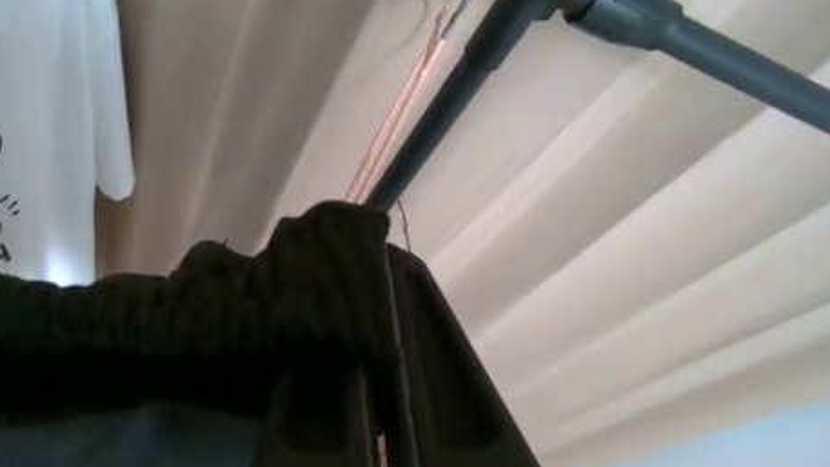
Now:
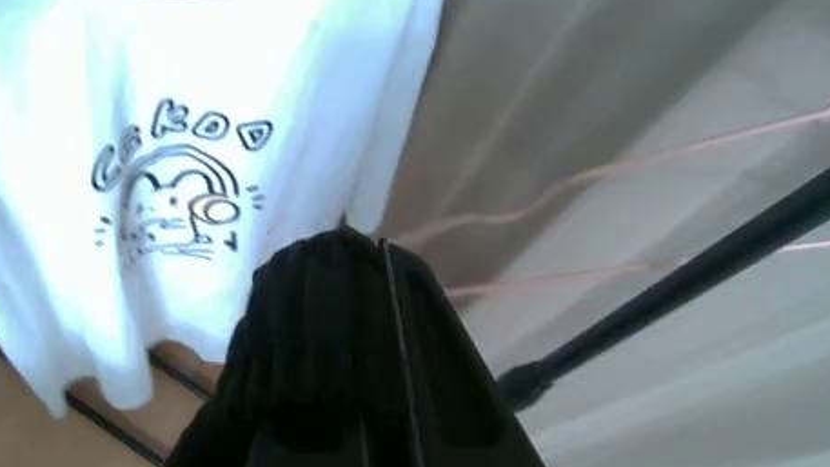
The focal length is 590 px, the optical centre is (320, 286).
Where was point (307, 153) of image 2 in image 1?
[52, 157]
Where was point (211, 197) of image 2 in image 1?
out of view
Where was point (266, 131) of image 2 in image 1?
out of view
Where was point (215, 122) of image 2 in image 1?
out of view
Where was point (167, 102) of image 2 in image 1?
out of view
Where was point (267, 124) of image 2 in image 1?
out of view
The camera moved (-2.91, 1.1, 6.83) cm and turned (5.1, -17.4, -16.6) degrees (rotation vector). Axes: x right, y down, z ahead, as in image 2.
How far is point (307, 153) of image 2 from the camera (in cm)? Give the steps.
Match in image 1: (52, 157)
Lens distortion: small
Without the rotation = (52, 157) rotated by (-5.1, 17.4, 16.6) degrees = (283, 178)
Disparity in y = 178 - 153 = 25 px
Pixels from centre = 178 - 286 = -108 px
Depth = (focal length · move down - pixels from centre · move ahead) / disparity = (590 · 1.1 - (-108) · 6.83) / 25 = (649 - (-737.64)) / 25 = 1386.64 / 25 = 55.5 cm
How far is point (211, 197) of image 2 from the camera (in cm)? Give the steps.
Match in image 1: out of view, so can't triangulate
Depth by eye ≈ 57.9 cm
